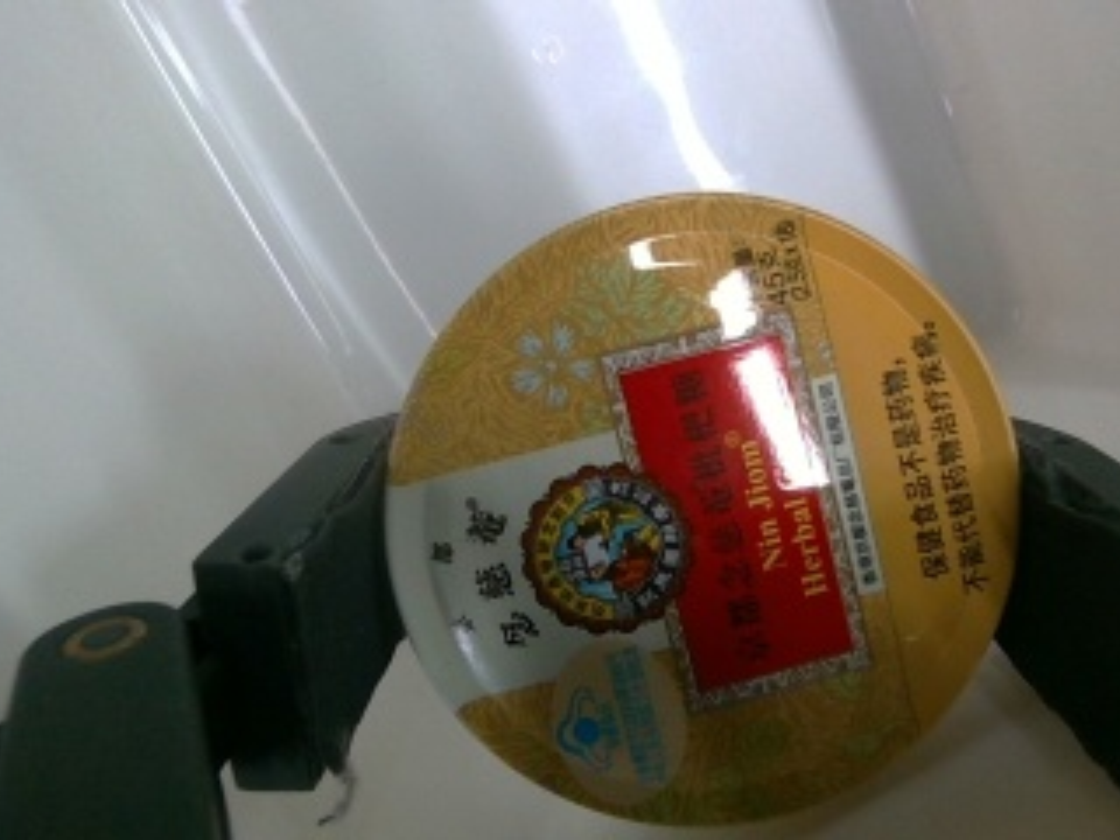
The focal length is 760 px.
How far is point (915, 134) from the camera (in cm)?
16.8
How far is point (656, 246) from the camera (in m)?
0.067
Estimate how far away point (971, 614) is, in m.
0.074
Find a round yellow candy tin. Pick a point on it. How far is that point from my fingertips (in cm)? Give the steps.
Where the fingertips would meet: at (688, 463), depth ≈ 11.2 cm
Round yellow candy tin: at (705, 467), depth ≈ 7.0 cm
Ahead = object depth - fingertip depth = 7.0 - 11.2 = -4.2 cm
Right of the fingertips ≈ -0.2 cm
Down from the fingertips ≈ -0.2 cm
Straight-line distance = √(ahead² + right² + down²) = √((-4.2)² + (-0.2)² + (-0.2)²) = 4.2 cm
